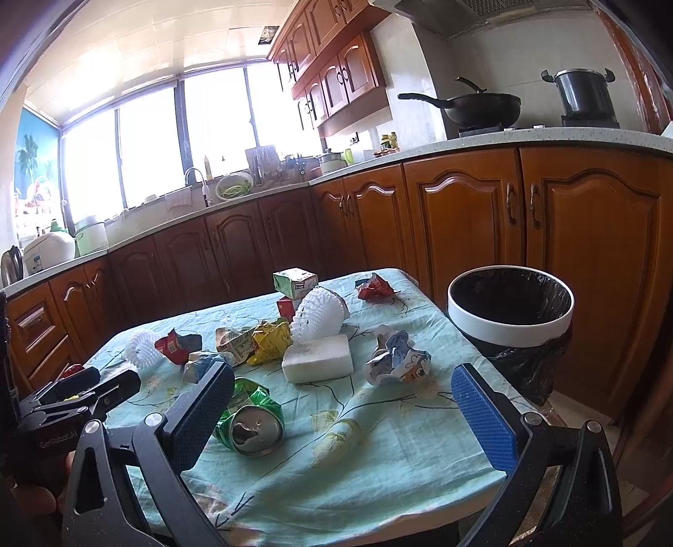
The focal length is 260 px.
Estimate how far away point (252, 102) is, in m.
1.83
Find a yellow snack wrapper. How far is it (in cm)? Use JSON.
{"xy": [272, 337], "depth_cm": 32.2}
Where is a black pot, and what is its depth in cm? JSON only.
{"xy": [475, 111], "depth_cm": 64.0}
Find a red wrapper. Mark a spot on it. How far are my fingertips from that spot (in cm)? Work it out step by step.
Where the fingertips would meet: pixel (343, 360), depth ≈ 12.9 cm
Red wrapper: pixel (377, 289), depth ≈ 43.4 cm
Forward = object depth − fingertip depth = 43.4 − 12.9 = 30.5 cm
Right of the fingertips ≈ 5.9 cm
Down from the fingertips ≈ -3.5 cm
Distance = √(forward² + right² + down²) = √(30.5² + 5.9² + (-3.5)²) = 31.3 cm
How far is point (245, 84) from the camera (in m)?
1.75
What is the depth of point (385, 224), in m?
1.07
